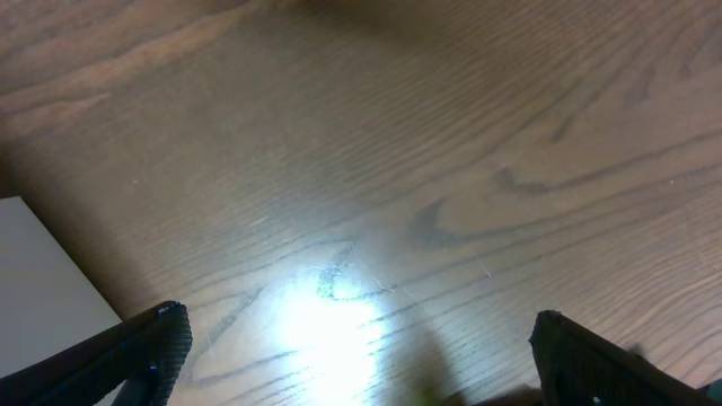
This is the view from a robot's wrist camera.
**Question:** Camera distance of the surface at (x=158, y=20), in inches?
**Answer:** 10.1 in

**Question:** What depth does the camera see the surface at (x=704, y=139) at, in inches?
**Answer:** 11.6 in

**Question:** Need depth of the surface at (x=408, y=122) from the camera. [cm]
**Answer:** 27.9 cm

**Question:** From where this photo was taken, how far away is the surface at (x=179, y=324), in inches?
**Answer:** 3.8 in

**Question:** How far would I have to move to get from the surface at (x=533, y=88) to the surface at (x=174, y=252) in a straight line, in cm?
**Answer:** 30.6 cm

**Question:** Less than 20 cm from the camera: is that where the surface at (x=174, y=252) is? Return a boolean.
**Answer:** False

